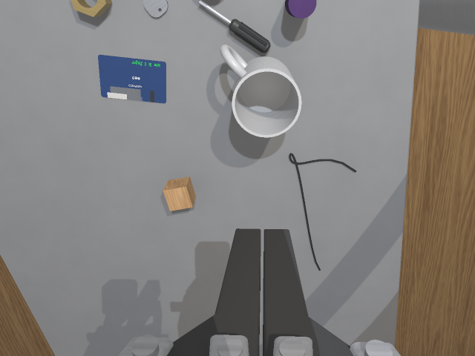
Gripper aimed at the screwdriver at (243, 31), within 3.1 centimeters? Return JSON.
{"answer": false}
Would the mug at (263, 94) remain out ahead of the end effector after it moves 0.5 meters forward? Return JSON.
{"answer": false}
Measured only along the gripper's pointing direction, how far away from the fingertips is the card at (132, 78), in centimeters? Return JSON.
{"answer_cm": 38}
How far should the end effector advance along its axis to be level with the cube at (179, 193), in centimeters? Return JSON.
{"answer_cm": 35}
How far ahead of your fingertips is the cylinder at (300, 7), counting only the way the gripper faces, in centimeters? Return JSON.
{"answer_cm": 34}
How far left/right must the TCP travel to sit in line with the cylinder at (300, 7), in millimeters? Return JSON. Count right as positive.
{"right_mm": 38}
